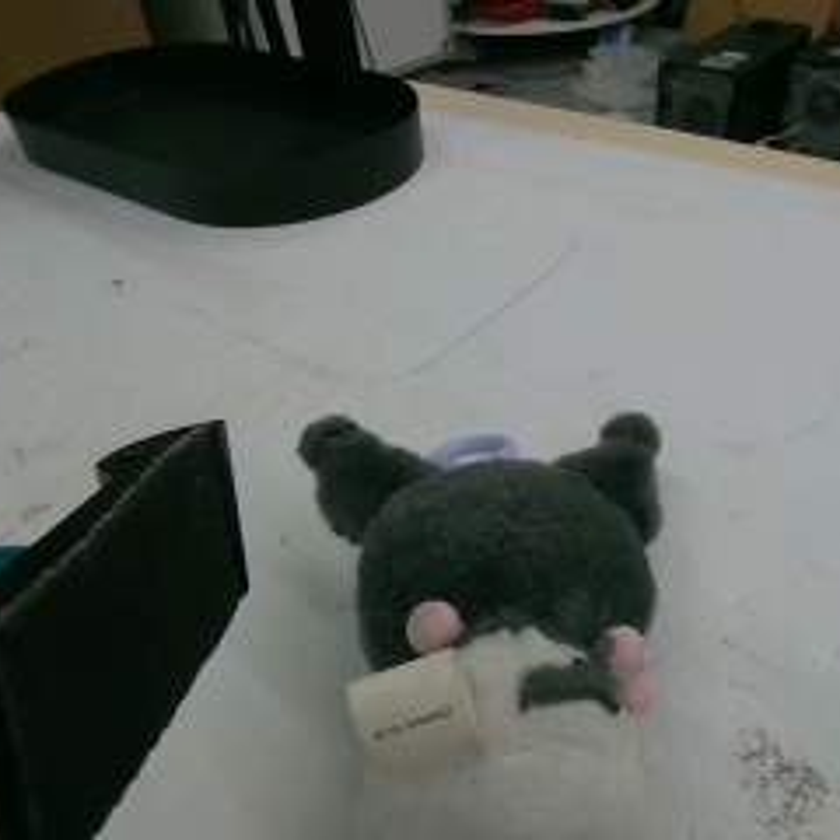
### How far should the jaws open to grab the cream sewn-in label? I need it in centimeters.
1.8 cm

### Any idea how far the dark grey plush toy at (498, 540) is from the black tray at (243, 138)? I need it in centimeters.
41.0 cm

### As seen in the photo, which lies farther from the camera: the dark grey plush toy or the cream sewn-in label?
the dark grey plush toy

